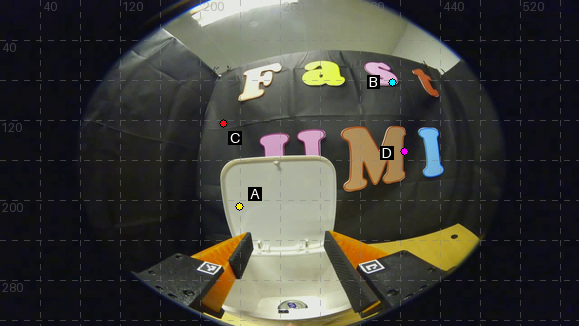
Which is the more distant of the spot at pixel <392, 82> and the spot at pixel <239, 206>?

The farther one is the spot at pixel <392, 82>.

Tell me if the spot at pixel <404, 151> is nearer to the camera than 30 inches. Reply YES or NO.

YES.

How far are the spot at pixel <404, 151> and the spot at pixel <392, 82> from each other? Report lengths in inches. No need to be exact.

About 17 inches apart.

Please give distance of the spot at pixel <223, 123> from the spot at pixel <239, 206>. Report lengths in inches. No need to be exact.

Just about 27 inches.

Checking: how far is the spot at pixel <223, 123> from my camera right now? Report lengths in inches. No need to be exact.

29 inches, roughly.

